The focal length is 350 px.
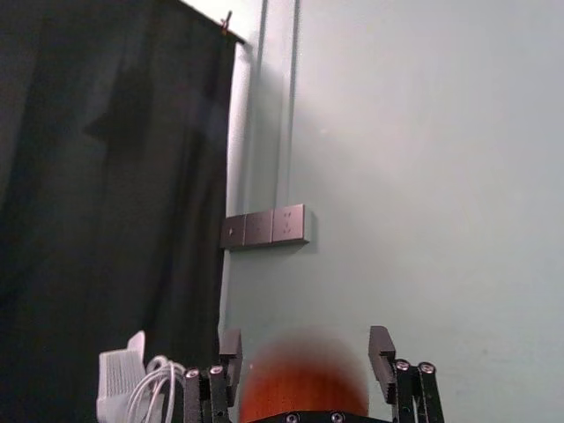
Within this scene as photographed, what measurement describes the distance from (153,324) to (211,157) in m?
0.482

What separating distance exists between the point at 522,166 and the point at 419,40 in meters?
0.389

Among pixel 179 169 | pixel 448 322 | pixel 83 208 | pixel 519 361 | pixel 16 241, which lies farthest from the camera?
pixel 179 169

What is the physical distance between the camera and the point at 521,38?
685mm

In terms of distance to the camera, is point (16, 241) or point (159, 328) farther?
point (159, 328)

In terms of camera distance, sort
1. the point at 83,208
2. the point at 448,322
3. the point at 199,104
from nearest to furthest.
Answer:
1. the point at 448,322
2. the point at 83,208
3. the point at 199,104

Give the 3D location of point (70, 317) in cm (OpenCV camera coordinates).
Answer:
(-43.7, 21.8, 71.2)

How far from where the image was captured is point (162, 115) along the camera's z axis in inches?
37.47

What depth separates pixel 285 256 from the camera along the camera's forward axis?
84.5 cm

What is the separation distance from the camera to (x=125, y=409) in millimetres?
234

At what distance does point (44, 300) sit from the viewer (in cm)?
69.1

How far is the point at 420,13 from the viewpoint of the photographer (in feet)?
2.729

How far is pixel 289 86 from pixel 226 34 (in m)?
0.365

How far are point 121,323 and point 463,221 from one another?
74.4cm

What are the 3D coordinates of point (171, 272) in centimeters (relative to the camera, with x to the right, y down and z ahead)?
(-27.0, 14.9, 85.3)

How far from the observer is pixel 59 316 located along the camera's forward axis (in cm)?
70.0

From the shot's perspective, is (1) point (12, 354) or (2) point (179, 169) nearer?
(1) point (12, 354)

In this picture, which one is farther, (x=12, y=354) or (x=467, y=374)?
(x=12, y=354)

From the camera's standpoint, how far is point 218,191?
3.245ft

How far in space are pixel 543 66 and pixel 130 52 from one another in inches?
37.53

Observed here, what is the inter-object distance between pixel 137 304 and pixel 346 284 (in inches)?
18.72

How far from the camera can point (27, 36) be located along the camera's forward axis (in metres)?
0.754

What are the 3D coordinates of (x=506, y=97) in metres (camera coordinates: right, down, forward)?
(0.438, -0.224, 0.669)
